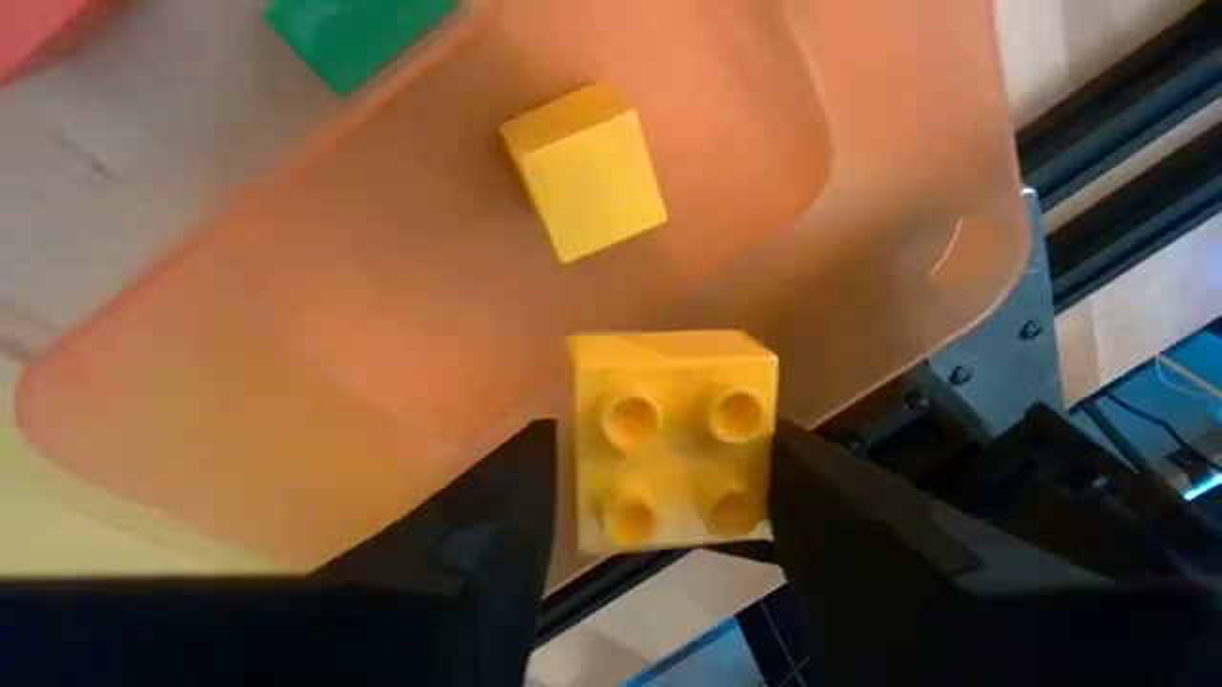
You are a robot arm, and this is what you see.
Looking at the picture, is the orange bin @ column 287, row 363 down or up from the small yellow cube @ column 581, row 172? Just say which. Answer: down
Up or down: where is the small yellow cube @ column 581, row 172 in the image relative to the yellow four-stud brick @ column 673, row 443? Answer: up
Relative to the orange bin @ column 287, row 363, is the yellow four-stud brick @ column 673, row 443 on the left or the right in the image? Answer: right
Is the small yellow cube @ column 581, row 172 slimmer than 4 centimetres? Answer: Yep.
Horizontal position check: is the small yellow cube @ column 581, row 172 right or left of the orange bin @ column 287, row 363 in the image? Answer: right
